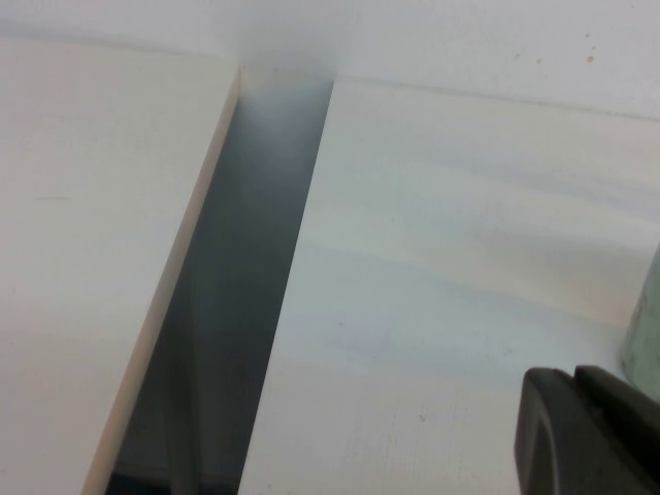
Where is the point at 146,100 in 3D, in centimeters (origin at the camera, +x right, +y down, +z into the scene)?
(-15.8, -13.7, 55.3)

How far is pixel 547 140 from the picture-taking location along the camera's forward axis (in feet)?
1.814

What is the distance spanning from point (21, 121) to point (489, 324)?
0.397m

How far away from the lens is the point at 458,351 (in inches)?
13.79

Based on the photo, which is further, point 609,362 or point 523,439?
point 609,362

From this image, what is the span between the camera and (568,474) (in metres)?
0.077

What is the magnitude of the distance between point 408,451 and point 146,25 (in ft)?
1.619

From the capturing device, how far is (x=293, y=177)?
0.690m

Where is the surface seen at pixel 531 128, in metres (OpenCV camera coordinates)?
(0.186, -0.116, 0.568)

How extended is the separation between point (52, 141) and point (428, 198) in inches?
11.54

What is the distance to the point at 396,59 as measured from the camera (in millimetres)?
598

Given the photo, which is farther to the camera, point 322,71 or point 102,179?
point 322,71

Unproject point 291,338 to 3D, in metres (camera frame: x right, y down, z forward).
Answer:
(-0.019, 0.046, 0.346)

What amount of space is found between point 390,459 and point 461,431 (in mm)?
41

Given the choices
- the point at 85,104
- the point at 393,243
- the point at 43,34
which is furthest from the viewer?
the point at 43,34

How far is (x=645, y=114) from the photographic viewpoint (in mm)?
598

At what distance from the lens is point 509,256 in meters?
0.421

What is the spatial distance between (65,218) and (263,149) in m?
0.294

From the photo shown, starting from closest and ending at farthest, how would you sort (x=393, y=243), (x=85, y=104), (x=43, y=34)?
(x=393, y=243) < (x=85, y=104) < (x=43, y=34)

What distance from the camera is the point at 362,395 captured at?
0.321 metres

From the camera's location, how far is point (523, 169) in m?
0.510

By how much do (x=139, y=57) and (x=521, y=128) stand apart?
0.373m

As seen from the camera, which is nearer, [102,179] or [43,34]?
[102,179]
